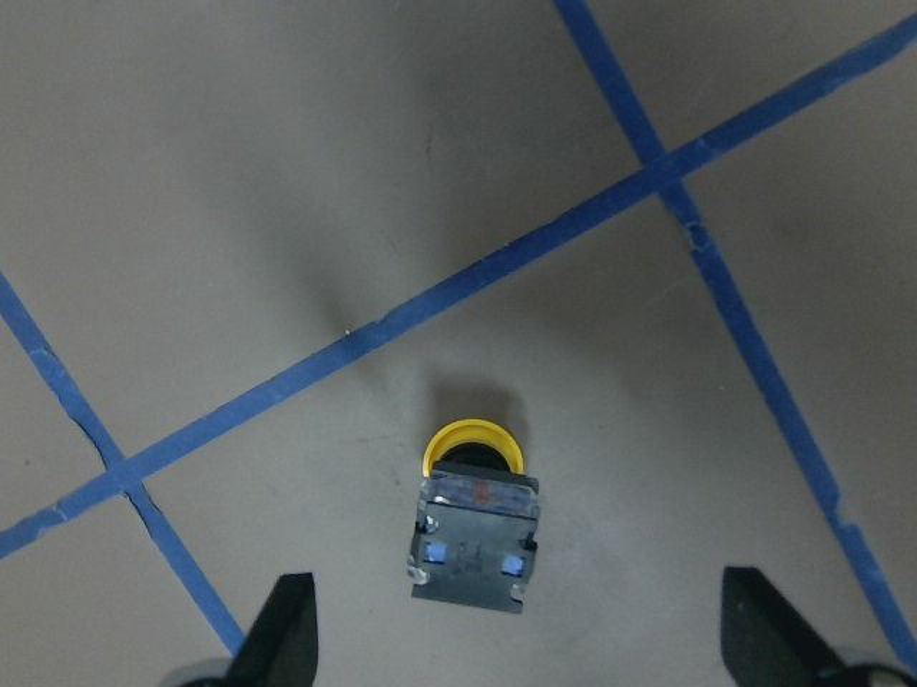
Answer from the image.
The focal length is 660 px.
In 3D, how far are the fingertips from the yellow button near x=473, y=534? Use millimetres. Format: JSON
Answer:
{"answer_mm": 38}
